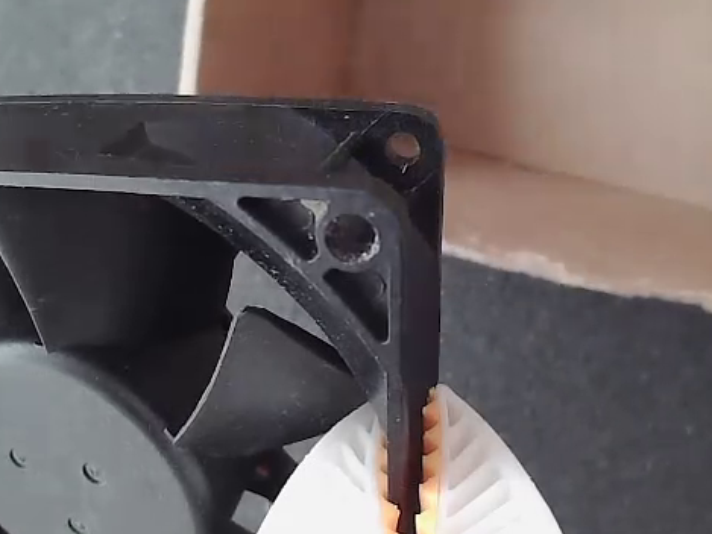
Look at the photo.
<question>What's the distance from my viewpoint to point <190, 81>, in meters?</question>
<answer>Maybe 0.208 meters.</answer>
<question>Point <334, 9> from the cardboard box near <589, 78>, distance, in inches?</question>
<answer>~3.3 inches</answer>
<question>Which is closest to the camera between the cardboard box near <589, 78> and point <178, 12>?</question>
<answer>That would be the cardboard box near <589, 78>.</answer>
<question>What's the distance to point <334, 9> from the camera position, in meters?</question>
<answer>Close to 0.262 meters.</answer>
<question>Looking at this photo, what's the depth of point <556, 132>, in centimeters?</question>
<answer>Roughly 25.6 centimeters from the viewpoint.</answer>
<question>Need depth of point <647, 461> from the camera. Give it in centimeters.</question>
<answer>Around 27.4 centimeters.</answer>
